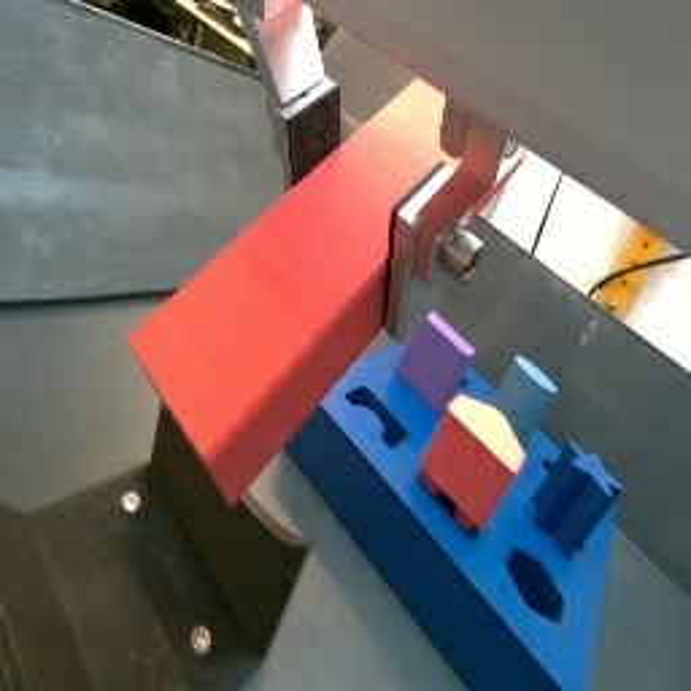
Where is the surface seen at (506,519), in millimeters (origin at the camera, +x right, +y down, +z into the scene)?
(127, 99, 317)

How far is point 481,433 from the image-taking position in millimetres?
276

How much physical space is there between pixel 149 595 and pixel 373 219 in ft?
0.64

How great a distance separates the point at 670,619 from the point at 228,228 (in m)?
0.55

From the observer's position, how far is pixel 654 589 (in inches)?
16.99

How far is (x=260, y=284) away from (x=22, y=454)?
0.23 meters

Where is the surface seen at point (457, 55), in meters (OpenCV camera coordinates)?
(0.020, -0.037, 0.071)

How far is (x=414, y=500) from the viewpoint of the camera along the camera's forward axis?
0.29 meters

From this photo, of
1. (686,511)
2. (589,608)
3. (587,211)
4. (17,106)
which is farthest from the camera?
(587,211)

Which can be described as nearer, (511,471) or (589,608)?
(511,471)

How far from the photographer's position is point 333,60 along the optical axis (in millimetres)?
1115

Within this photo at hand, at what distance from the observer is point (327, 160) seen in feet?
0.44

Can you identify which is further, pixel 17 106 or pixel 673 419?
pixel 673 419

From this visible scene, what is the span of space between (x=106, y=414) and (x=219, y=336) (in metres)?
0.23

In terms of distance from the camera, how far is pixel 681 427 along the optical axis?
455 mm

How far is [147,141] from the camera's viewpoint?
41.9 cm

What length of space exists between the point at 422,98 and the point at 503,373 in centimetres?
45.4

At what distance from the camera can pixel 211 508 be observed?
0.777 ft

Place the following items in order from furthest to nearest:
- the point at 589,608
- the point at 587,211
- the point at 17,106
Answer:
the point at 587,211 > the point at 17,106 > the point at 589,608

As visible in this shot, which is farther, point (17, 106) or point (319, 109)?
point (17, 106)

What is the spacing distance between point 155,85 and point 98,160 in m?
0.10

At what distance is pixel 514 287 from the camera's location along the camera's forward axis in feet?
1.80

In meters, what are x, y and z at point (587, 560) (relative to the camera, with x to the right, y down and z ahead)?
(0.194, 0.126, 0.325)
